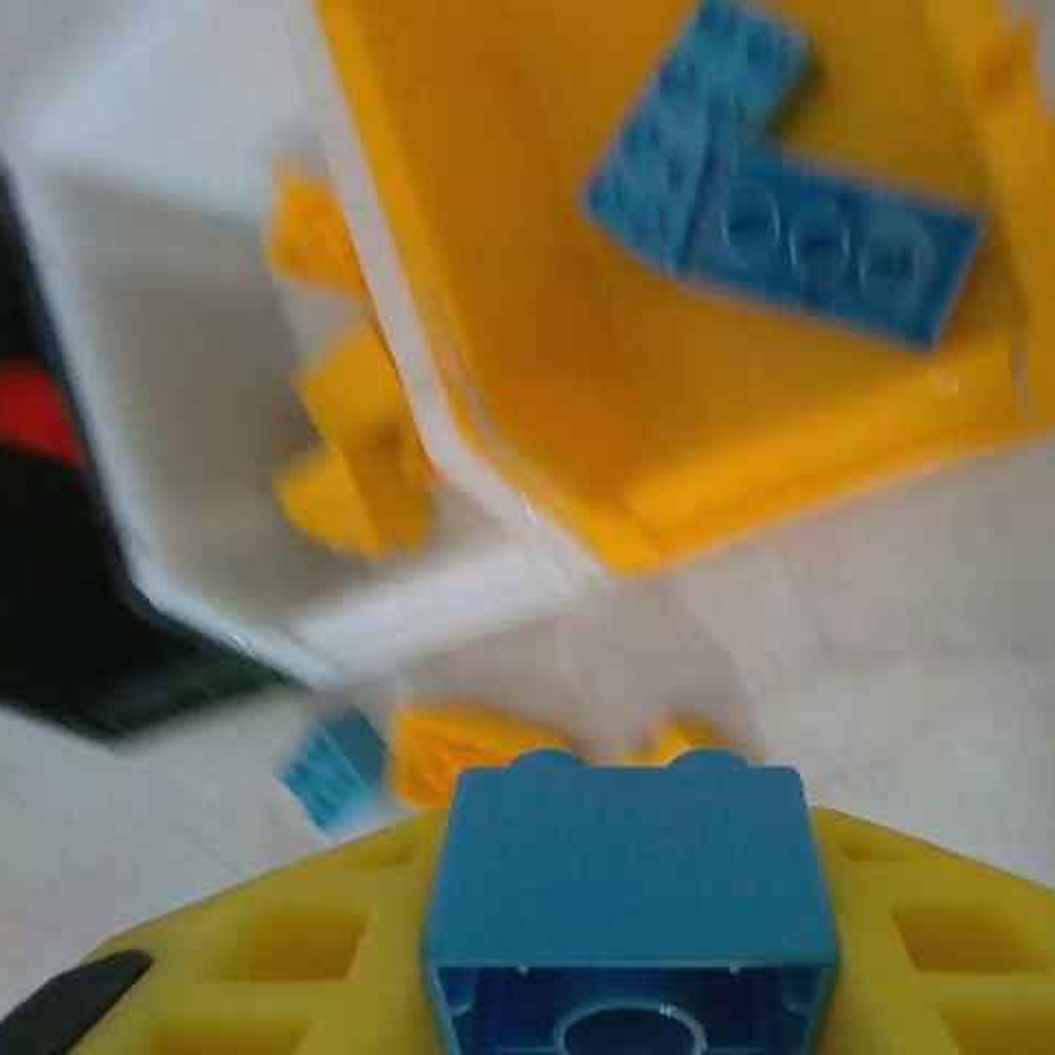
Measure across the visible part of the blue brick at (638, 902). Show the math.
Actual size ≈ 3.0 cm
Edge pixels: (431, 902), (829, 902)
Size in the image = 829 - 431 = 398 px
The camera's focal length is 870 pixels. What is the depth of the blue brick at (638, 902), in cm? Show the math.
Depth = focal length * actual size / size in the image = 870 * 3.0 / 398 = 6.6 cm
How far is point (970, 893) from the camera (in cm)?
7.0
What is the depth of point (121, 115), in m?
0.250
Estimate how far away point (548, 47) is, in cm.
24.5
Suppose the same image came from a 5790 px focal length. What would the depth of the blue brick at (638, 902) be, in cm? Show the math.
Depth = focal length * actual size / size in the image = 5790 * 3.0 / 398 = 43.6 cm
